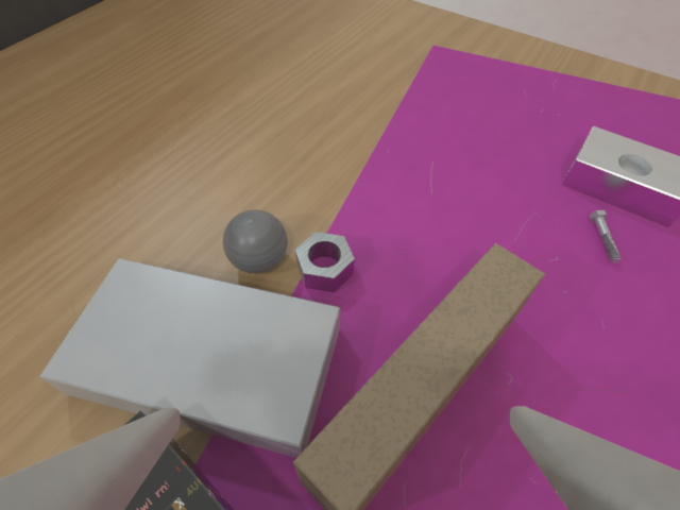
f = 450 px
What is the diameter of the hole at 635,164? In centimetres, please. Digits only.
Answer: 2.2
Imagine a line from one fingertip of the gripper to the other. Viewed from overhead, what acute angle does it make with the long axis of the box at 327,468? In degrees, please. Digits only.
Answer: 47
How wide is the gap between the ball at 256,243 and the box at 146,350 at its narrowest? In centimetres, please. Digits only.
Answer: 1.7
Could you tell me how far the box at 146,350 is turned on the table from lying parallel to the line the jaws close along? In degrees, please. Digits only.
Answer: 14
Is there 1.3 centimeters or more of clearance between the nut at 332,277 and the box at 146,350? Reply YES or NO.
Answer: YES
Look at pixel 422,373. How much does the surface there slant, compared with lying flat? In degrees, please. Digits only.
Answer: 0
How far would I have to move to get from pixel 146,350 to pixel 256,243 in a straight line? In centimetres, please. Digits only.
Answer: 8.1
